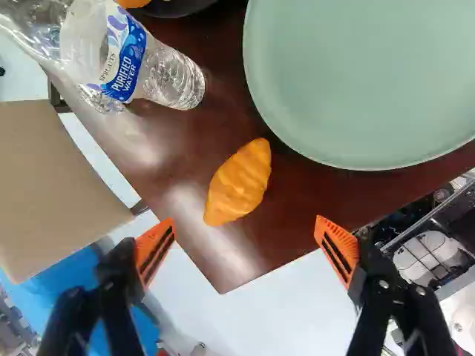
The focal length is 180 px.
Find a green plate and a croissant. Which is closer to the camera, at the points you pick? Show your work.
Green plate: at (361, 83), depth ≈ 17.4 cm
Croissant: at (238, 185), depth ≈ 20.5 cm
Comparison: 17.4 < 20.5
Closer to the camera: green plate
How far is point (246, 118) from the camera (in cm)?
22.6
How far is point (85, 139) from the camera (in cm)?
132.0
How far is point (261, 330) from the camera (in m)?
1.283
